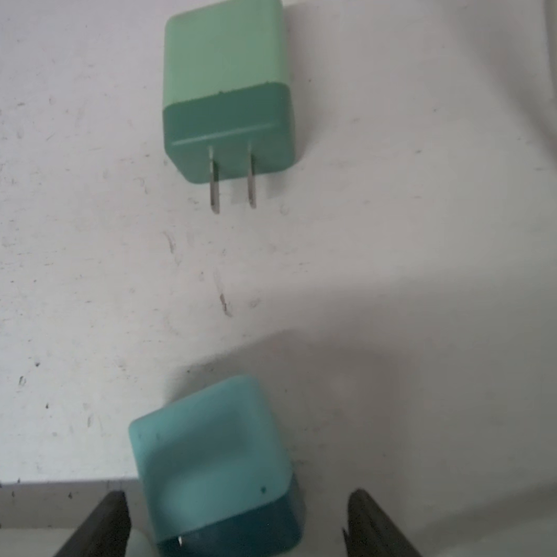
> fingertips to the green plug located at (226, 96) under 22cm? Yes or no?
yes
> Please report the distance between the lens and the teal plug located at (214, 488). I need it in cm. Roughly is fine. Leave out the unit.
10
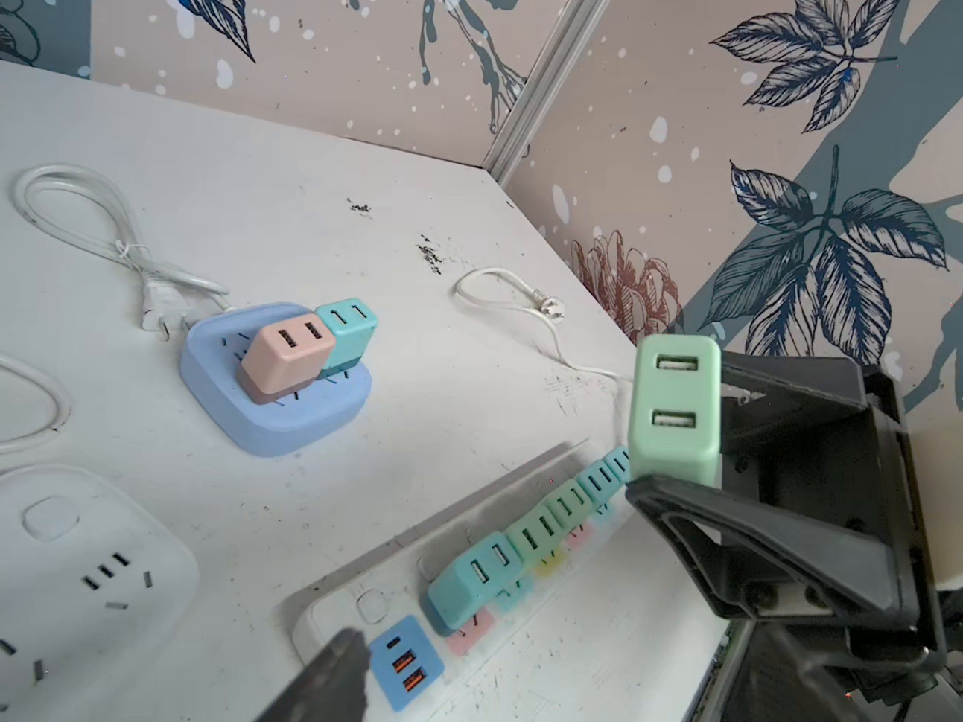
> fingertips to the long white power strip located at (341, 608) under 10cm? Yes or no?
no
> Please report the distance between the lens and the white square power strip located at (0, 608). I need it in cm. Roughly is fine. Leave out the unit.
19
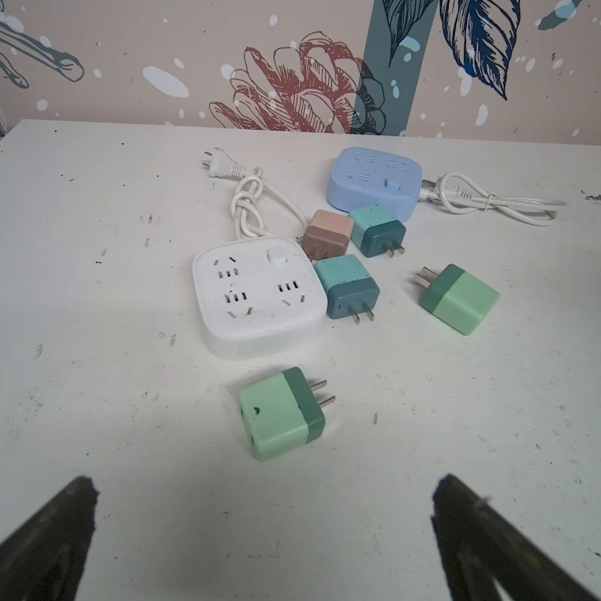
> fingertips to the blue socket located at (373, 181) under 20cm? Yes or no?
no
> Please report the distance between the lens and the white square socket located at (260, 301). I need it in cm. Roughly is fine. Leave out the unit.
26
